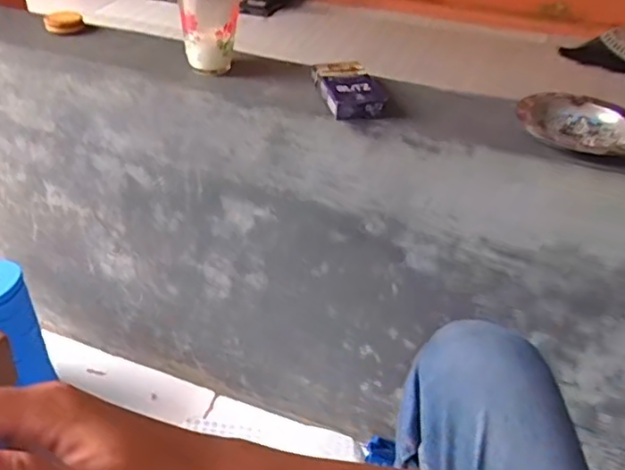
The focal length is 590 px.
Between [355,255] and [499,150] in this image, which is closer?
[499,150]

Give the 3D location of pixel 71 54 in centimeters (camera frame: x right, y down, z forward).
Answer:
(-28.1, -21.1, 67.3)

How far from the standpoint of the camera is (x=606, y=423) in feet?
2.276

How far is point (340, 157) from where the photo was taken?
62.2 cm

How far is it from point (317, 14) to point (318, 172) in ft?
5.196

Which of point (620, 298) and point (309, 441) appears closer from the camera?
point (620, 298)

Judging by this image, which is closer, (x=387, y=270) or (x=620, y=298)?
(x=620, y=298)

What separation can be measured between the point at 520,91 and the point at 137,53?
1.551 m

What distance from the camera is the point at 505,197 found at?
1.926 ft

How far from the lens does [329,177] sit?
0.641m

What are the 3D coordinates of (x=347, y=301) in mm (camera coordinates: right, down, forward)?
(43, 82, 735)

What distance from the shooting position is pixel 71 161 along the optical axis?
0.760 metres

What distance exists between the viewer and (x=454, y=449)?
1.451 feet

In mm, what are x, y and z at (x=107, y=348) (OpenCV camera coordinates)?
(-350, 195, 991)

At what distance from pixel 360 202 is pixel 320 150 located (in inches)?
2.86

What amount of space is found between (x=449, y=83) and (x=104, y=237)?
63.15 inches

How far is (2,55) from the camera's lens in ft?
2.281

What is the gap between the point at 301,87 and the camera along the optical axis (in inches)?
25.14

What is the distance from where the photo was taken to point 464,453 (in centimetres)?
43.7

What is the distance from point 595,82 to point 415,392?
5.310 feet

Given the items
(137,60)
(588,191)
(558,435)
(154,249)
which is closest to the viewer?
(558,435)

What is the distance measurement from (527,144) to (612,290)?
0.177 metres

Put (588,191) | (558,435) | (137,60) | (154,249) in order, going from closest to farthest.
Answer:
(558,435) < (588,191) < (137,60) < (154,249)
